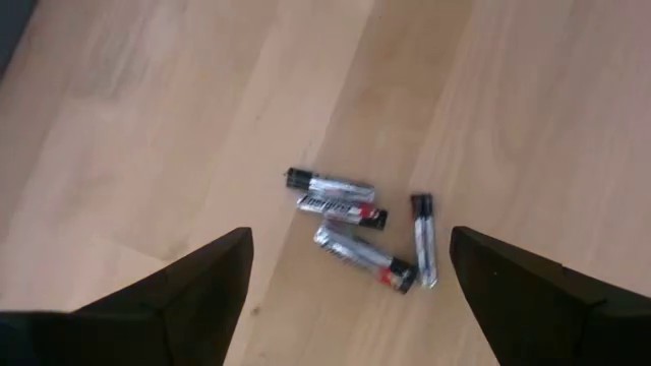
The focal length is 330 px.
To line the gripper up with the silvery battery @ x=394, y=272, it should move two centimetres to the right and three centimetres down.
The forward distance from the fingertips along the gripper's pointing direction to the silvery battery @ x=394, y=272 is three centimetres.
